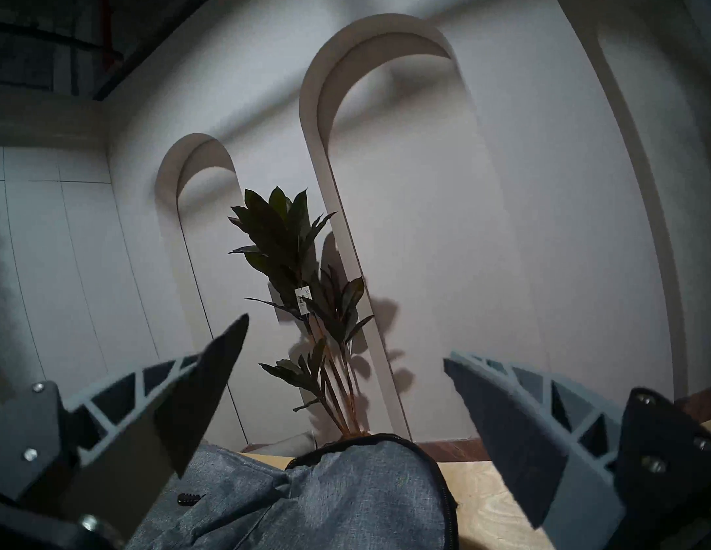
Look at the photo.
Input: From where this photo was taken, how far away is the spot at (x=594, y=236)? Reply in plain English.
Output: The camera is separated from the spot at (x=594, y=236) by 1.15 m.
Input: The spot at (x=45, y=329) from the spot at (x=493, y=71), distance? Reply in plain English.
Output: The distance separating the spot at (x=45, y=329) and the spot at (x=493, y=71) is roughly 2.74 m.
Input: What depth does the camera see the spot at (x=493, y=71) at? Reply in plain English.
Output: Seen from the camera, the spot at (x=493, y=71) lies at a depth of 1.20 m.
Input: Is the camera closer to the spot at (x=265, y=34) than to the spot at (x=248, y=370)? Yes or no?
Output: yes
